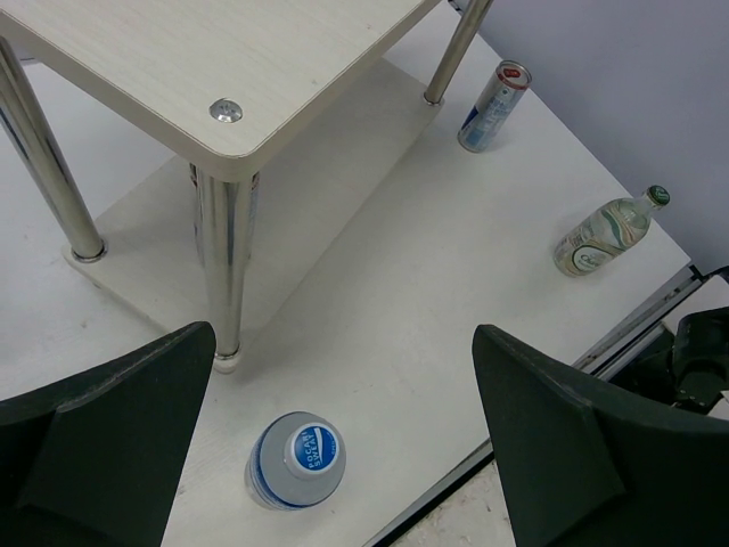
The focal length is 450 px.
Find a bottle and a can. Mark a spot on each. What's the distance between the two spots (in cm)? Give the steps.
Bottle: at (616, 227), depth: about 54.9 cm
Can: at (509, 80), depth: about 59.8 cm
Difference across the image: about 23.6 cm
Depth difference = 59.8 - 54.9 = 4.9 cm
Straight-line distance = sqrt(difference across the image^2 + depth difference^2) = sqrt(23.6^2 + 4.9^2) = 24.1 cm
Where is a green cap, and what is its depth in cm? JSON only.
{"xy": [658, 194], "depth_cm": 51.1}
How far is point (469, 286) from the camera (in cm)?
58.8
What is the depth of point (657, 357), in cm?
55.3
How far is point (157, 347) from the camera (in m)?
0.116
